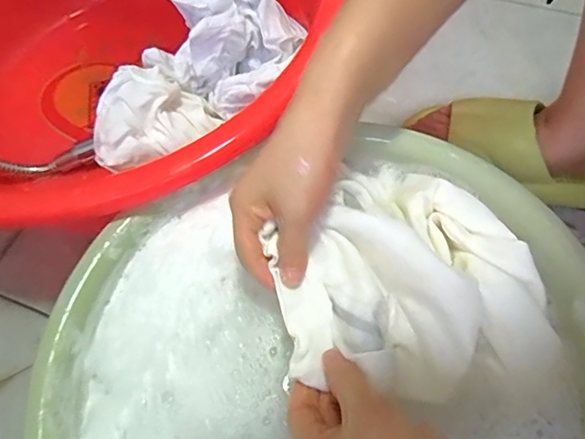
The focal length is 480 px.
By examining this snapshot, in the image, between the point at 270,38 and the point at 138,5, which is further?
the point at 138,5

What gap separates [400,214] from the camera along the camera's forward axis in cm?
38.4

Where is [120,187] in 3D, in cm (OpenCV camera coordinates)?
(-12.5, -2.3, 35.9)

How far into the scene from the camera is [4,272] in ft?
1.696

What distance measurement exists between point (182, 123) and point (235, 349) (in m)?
0.210

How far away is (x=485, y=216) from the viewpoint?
36.2cm

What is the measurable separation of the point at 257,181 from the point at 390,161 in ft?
0.449

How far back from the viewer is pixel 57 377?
12.71 inches

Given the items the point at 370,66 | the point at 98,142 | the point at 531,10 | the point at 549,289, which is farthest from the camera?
the point at 531,10

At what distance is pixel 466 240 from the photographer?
0.355m

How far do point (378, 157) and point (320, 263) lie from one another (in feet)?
0.372

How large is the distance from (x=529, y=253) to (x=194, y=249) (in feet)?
0.822

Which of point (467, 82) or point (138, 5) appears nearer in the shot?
point (467, 82)

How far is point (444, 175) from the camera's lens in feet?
1.258

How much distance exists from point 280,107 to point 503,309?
0.227 metres

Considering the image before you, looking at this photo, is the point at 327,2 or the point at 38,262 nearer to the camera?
the point at 327,2

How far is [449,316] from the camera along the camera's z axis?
331mm

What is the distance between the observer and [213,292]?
36.5 cm

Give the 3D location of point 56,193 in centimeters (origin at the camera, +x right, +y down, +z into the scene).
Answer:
(-17.0, -1.9, 35.9)

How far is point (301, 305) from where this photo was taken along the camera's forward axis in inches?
12.85

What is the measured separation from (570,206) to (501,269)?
200 millimetres

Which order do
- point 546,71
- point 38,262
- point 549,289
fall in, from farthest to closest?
point 546,71
point 38,262
point 549,289

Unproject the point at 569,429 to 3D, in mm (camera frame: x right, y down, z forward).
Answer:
(182, 138, 310)
